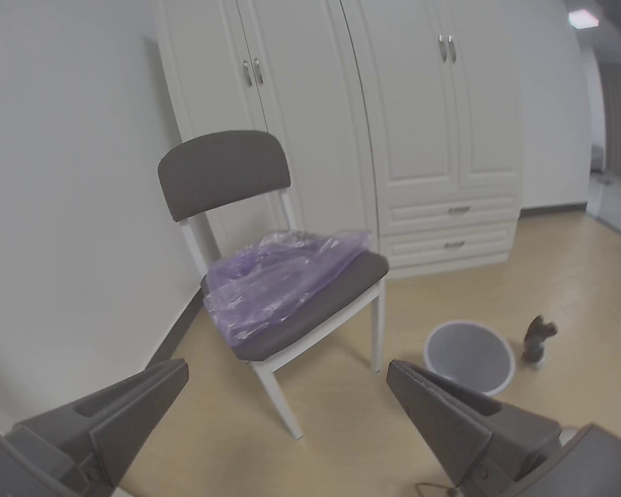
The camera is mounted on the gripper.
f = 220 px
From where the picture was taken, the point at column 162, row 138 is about 959 millimeters away.
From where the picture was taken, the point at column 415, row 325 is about 834 millimeters away.
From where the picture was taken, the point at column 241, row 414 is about 591 millimeters away.
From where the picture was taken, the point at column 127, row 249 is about 700 millimeters away.
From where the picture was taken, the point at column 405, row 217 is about 969 millimeters away.
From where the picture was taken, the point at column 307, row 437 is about 512 millimeters away.
